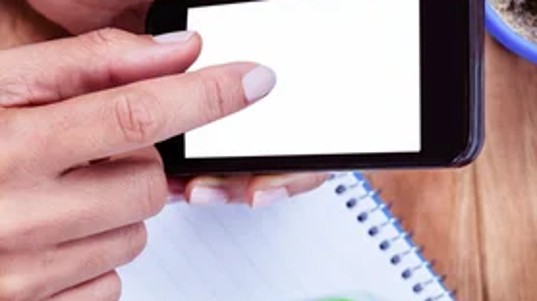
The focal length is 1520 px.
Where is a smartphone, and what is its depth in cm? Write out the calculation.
Position in the image: (337, 72)
Endpoints: (151, 33), (480, 60)
Span in the image = √((480 − 151)² + (60 − 33)²) = 330 px
Physical span ≈ 10.6 cm
Depth = focal length × physical span / span in the image = 1520 × 10.6 / 330 = 48.8 cm
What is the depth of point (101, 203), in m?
0.48
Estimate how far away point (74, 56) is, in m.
0.48
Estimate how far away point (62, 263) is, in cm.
48.7
